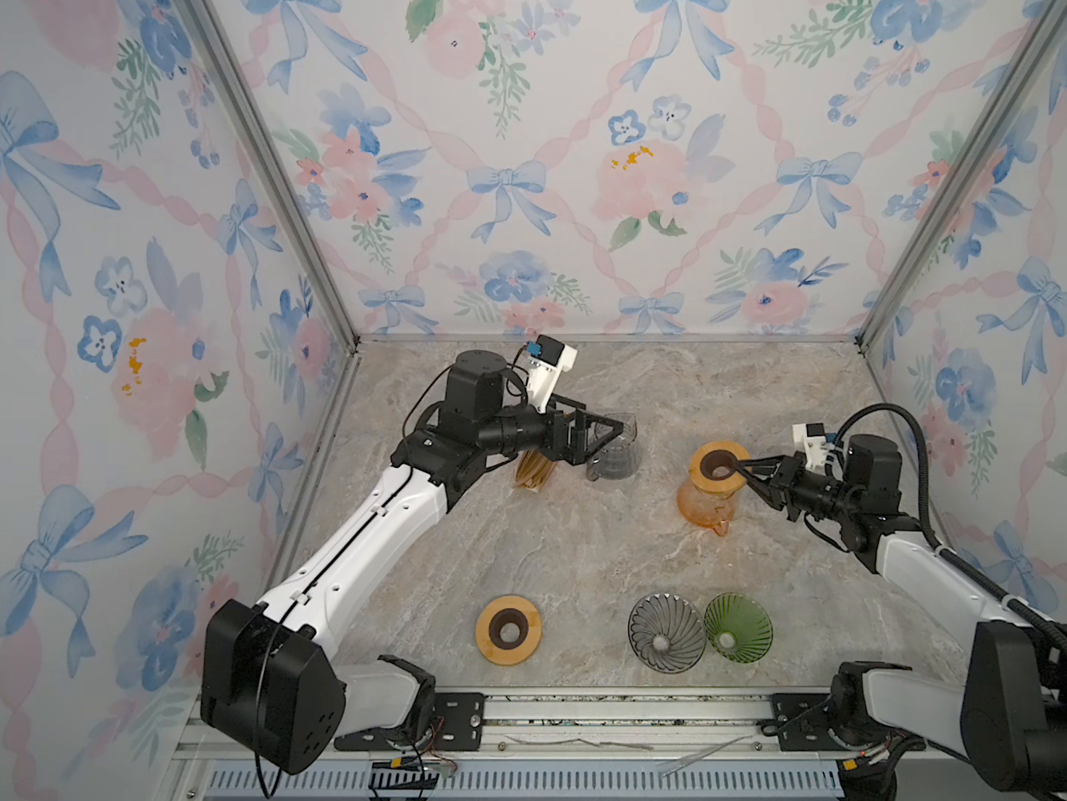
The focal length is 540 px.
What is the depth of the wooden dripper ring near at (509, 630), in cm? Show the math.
True span ~ 10.3 cm
Edges: (475, 630), (543, 630)
Span in the image = 543 - 475 = 68 px
Depth = focal length * true span / span in the image = 540 * 10.3 / 68 = 81.8 cm
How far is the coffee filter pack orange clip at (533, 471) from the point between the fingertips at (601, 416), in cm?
27.6
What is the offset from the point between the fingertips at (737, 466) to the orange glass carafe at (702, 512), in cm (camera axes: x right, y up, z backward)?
-2.9, -9.8, -11.7
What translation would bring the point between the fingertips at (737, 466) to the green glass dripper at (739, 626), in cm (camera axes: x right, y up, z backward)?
-0.7, -23.9, 3.0
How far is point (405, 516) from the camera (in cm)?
50.9
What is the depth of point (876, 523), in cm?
64.5
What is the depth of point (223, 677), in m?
0.415
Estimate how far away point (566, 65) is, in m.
0.852
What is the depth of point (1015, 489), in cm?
84.3
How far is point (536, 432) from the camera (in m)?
0.662
